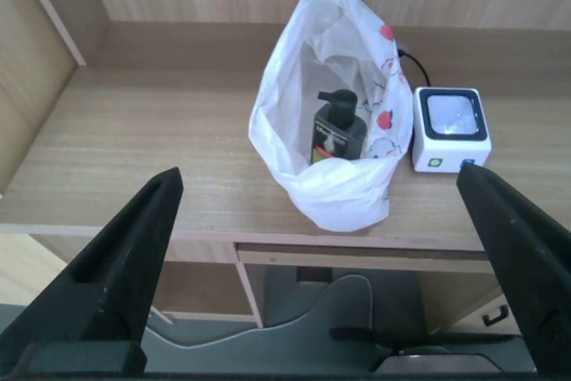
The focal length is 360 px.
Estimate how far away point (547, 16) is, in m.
0.671
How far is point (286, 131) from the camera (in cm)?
46.6
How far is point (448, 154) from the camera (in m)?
0.477
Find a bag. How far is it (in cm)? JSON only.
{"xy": [334, 54], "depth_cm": 60.0}
